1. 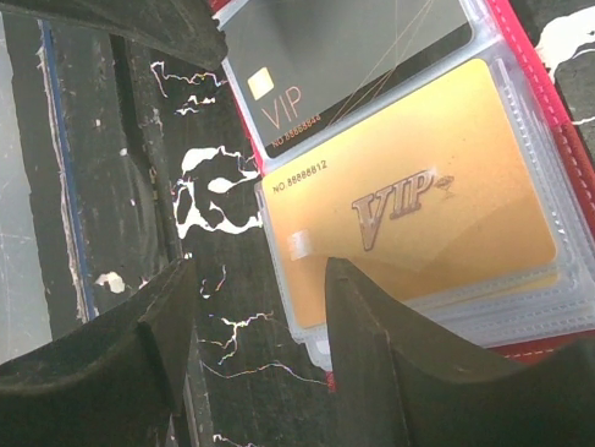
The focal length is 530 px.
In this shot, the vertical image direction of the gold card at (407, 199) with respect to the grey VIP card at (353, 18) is down.
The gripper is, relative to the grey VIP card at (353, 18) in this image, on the left.
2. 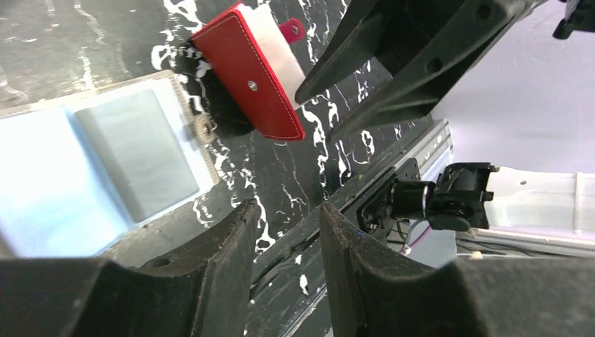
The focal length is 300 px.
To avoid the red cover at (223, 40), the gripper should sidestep right.
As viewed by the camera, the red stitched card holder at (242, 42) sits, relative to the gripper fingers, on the left.
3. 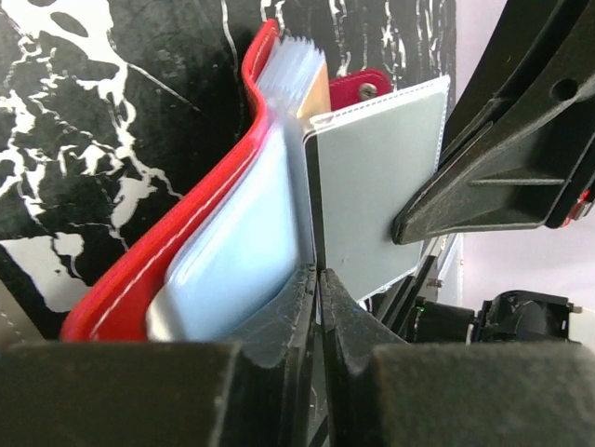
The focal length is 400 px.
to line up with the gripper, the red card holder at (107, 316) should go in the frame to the right.
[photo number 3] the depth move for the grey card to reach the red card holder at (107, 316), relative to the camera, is closer
